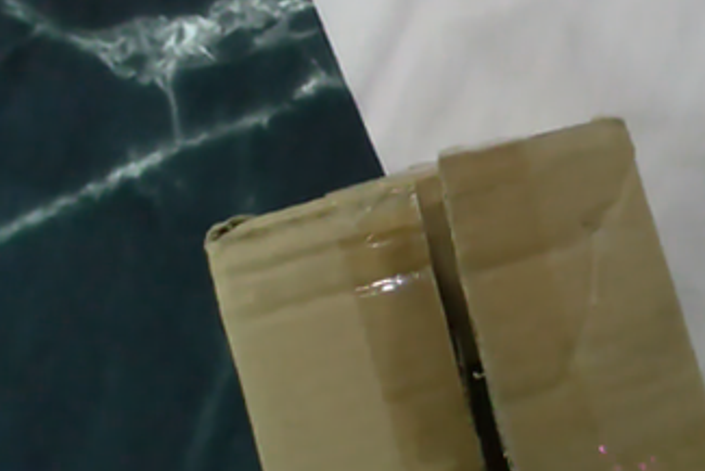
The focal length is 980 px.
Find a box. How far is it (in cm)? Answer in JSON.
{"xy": [469, 270], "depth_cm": 21.4}
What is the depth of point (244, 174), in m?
0.390
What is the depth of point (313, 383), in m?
0.242
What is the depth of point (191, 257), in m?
0.390
